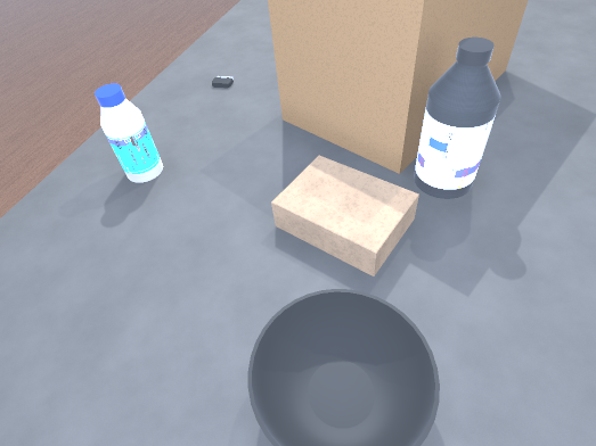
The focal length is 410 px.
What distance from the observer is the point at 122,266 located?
1.451 feet

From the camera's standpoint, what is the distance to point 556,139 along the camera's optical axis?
1.721ft

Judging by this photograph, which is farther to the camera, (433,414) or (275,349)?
(275,349)

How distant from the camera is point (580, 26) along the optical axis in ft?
2.344

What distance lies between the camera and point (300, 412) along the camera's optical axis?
1.069 feet

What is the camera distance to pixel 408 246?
1.415 ft

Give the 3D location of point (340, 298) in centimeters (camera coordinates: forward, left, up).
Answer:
(34.8, -3.6, -6.4)

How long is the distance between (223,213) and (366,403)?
0.860 feet

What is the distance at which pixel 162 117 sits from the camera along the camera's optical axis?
0.632m

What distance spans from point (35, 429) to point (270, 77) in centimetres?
57.1

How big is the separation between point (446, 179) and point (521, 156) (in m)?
0.133

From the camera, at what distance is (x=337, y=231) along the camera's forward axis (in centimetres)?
39.9

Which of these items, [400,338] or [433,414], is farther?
[400,338]

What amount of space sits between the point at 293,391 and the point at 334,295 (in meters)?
0.085

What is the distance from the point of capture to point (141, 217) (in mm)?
490

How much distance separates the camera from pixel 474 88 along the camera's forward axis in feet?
1.241

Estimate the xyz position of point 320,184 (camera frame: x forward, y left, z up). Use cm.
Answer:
(44.5, -2.5, 4.2)

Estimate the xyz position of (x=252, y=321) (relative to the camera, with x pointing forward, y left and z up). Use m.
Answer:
(0.387, 0.043, -0.093)

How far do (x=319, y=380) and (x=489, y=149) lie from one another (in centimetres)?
36.5

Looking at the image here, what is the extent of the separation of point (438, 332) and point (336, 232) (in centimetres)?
12.8
